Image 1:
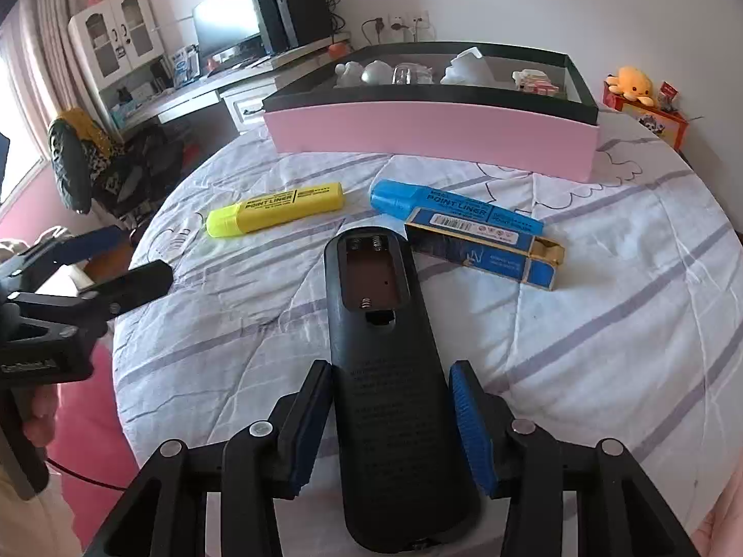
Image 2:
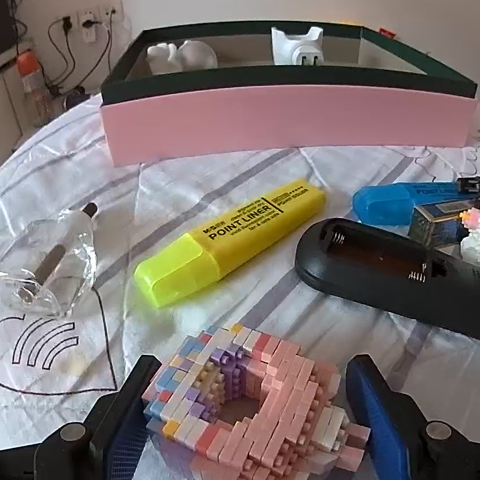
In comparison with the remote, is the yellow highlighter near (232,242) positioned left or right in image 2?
left

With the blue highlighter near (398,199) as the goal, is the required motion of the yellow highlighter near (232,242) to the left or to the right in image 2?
right

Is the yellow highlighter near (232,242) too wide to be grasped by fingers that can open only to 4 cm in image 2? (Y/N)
N

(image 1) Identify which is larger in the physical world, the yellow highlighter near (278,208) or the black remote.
black remote

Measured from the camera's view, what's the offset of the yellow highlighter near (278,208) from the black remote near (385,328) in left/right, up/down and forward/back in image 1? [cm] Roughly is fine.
left: 7, up: 7, forward: 7

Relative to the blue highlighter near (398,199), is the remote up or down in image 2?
down

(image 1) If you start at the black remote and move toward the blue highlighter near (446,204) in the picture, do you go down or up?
up

